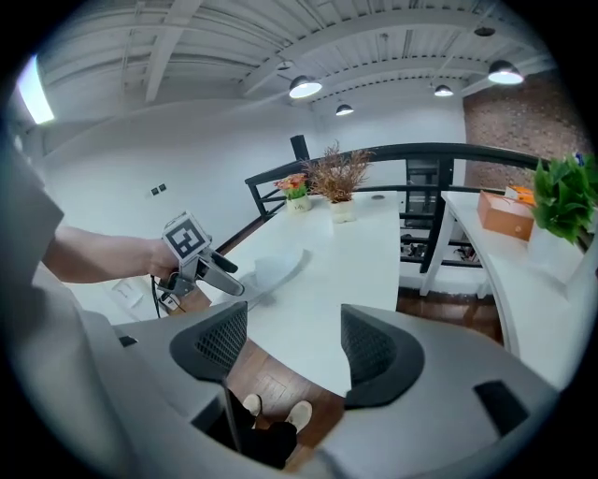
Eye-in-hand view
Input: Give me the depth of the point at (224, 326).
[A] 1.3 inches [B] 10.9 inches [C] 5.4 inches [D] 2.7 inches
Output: D
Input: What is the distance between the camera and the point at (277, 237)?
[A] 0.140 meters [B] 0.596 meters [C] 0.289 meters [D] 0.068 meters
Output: B
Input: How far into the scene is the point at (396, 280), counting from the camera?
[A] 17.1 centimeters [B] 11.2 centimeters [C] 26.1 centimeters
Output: C
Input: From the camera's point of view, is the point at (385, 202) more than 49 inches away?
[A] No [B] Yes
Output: A
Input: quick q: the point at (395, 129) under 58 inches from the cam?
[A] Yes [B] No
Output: B
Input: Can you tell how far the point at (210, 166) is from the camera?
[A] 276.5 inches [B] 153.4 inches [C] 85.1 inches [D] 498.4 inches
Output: C
